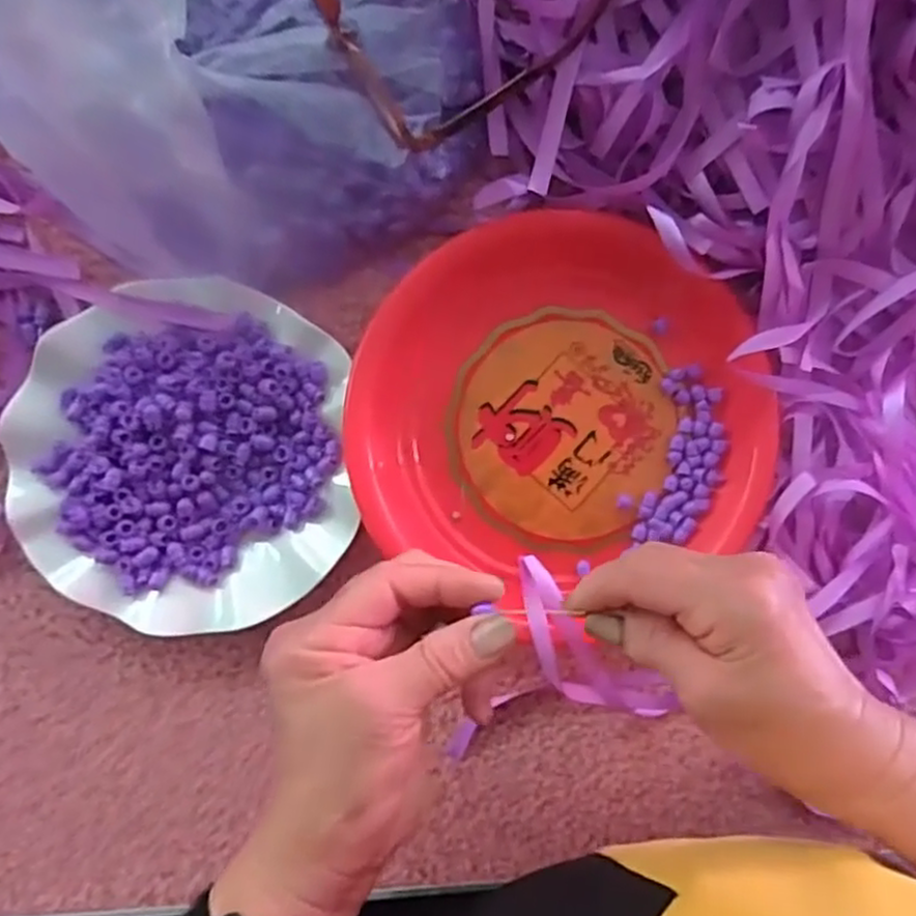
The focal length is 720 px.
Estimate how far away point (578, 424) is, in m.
0.387
